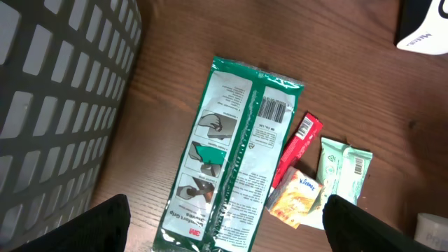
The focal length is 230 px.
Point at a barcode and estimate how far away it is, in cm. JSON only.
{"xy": [273, 107], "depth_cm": 32.8}
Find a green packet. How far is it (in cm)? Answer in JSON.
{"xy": [248, 106], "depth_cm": 32.6}
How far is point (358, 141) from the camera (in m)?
0.36
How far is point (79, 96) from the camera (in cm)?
17.6
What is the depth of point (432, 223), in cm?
33.2
